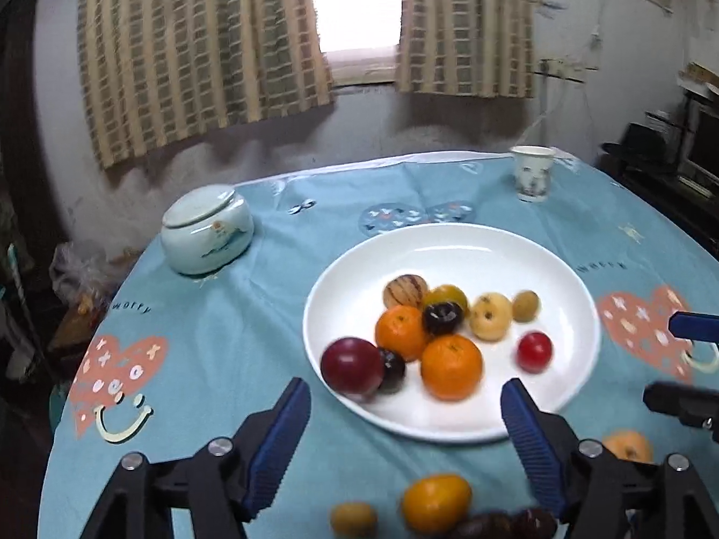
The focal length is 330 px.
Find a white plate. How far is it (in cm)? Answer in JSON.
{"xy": [458, 256], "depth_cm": 35.9}
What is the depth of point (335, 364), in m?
0.196
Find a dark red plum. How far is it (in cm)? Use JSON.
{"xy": [352, 367], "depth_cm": 19.6}
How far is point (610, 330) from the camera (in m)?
0.278
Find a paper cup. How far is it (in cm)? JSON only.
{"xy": [532, 173], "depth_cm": 46.2}
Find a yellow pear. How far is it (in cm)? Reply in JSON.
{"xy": [491, 315], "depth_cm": 25.8}
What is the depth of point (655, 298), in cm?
30.7
